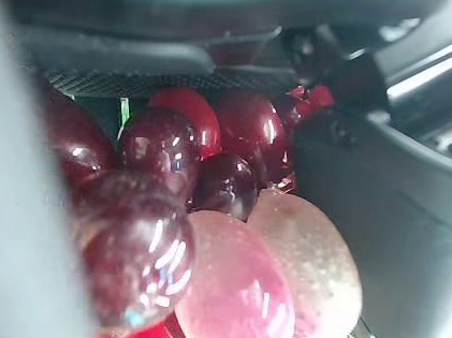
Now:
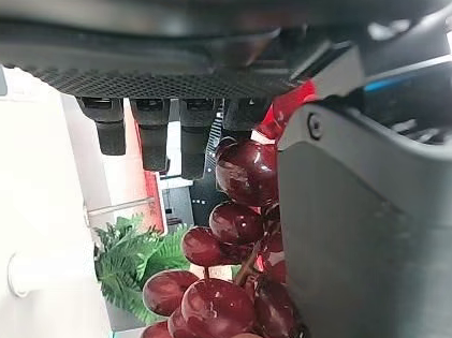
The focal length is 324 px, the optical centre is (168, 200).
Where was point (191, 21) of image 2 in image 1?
on the gripper
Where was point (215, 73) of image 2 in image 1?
on the gripper
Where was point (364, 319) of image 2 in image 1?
on the gripper
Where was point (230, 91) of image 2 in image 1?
on the gripper
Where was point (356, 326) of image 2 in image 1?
on the gripper
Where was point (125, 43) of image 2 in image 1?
on the gripper
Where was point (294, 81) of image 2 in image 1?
on the gripper
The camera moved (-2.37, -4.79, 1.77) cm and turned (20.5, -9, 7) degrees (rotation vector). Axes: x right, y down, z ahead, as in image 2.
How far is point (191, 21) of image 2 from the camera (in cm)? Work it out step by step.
Match in image 1: it moves with the camera, so can't triangulate
Depth by eye ~ 5.1 cm
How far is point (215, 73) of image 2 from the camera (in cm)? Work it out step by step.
Match in image 1: it moves with the camera, so can't triangulate
Depth by eye ~ 6.3 cm
